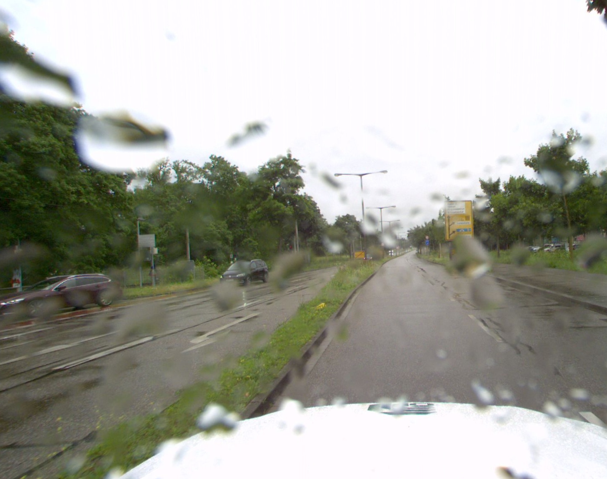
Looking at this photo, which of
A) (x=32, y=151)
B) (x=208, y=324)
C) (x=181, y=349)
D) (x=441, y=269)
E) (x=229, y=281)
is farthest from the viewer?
(x=441, y=269)

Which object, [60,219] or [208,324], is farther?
[60,219]

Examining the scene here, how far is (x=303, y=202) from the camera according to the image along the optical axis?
43480 millimetres

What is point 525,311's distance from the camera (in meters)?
8.63

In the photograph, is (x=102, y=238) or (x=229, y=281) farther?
(x=102, y=238)

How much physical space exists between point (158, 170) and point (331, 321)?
66.7m

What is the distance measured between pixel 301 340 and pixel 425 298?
6995 millimetres

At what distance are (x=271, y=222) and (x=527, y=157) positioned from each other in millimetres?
27130

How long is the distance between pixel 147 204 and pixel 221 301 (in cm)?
5138

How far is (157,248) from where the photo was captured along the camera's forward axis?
1197 inches

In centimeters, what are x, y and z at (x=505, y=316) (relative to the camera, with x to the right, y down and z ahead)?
(453, 171, 828)

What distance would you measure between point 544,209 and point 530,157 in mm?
3373

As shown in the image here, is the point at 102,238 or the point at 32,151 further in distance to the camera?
the point at 102,238

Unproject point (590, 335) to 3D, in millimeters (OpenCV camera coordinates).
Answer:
(4833, 1607, 5905)

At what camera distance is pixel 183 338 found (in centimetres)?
870

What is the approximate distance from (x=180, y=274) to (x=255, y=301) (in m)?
20.8

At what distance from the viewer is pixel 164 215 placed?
64203 mm

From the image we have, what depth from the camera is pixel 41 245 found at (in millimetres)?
35209

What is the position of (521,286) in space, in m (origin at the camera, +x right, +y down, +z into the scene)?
(8.22, 1.75, 13.85)

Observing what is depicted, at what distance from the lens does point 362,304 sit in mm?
11634

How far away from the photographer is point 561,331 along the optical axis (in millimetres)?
6345

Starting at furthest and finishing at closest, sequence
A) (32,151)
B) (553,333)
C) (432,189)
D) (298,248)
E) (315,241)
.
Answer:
(315,241)
(298,248)
(432,189)
(32,151)
(553,333)

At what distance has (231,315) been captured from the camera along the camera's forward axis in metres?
11.4
